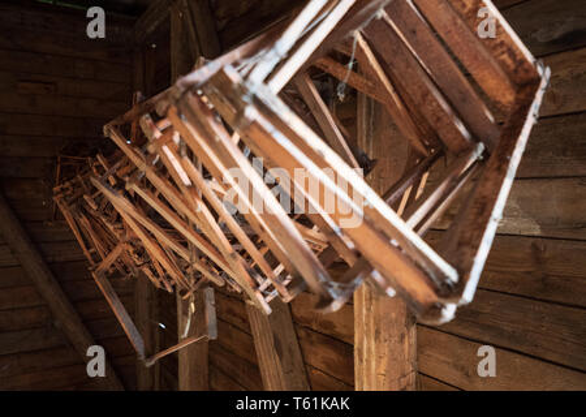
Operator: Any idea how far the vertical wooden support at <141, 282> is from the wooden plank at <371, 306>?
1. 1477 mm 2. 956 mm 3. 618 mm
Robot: 1. 1477 mm
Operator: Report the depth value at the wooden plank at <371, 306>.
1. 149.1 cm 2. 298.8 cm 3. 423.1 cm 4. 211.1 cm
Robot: 1. 149.1 cm
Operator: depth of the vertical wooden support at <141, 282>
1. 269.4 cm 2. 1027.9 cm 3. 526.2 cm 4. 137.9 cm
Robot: 1. 269.4 cm
